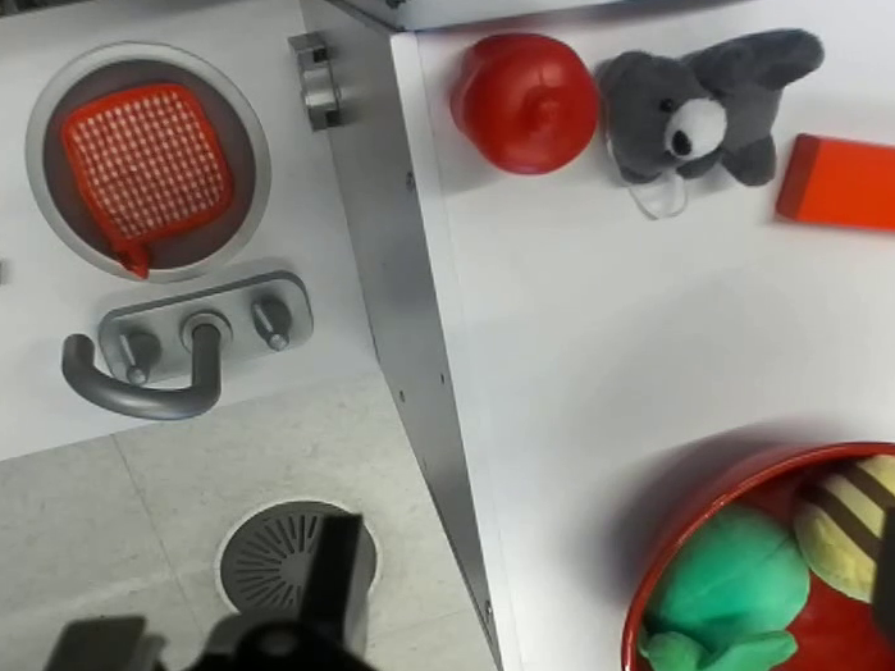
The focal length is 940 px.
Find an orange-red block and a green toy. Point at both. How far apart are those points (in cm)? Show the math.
Orange-red block: at (863, 186), depth ~ 34.3 cm
Green toy: at (733, 589), depth ~ 36.1 cm
Difference in the image plane ~ 15.6 cm
Depth difference = 36.1 - 34.3 = 1.8 cm
Straight-line distance = sqrt(difference in the image plane**2 + depth difference**2) = sqrt(15.6**2 + 1.8**2) = 15.7 cm
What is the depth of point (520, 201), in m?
0.330
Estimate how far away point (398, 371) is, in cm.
57.2
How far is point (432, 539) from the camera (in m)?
1.418
